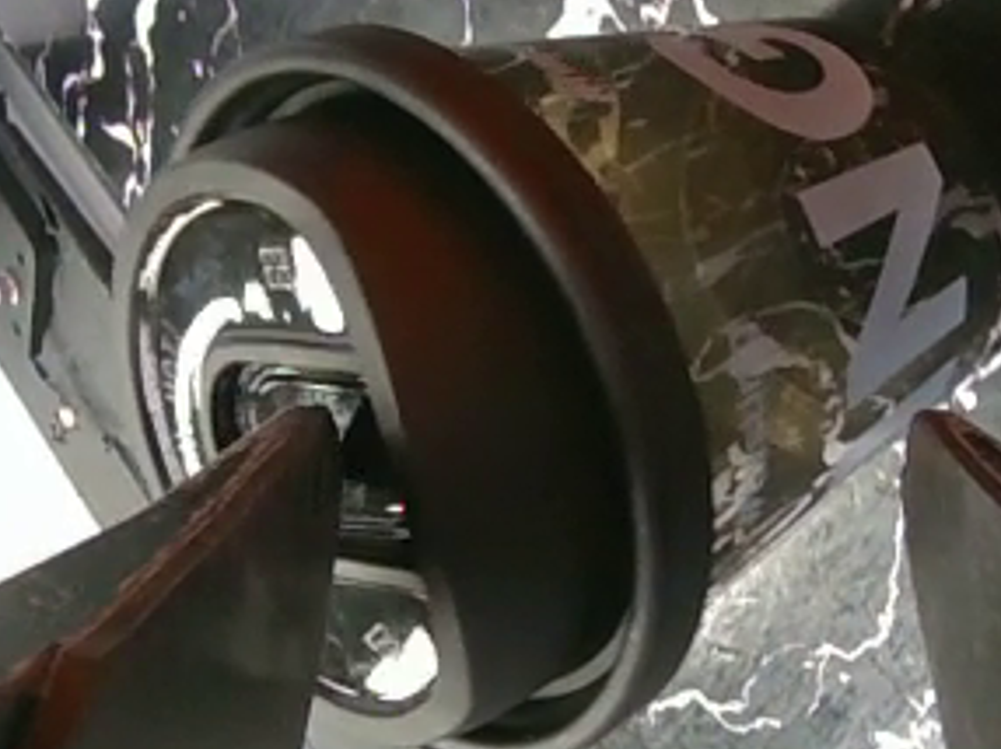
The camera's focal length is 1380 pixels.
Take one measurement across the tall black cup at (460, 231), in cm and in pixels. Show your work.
Real size ≈ 7.8 cm
Endpoints: (274, 50), (772, 536)
Size in pixels = √((772 - 274)² + (536 - 50)²) = 696 px
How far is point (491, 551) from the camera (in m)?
0.131
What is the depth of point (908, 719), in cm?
25.4
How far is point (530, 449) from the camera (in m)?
0.132
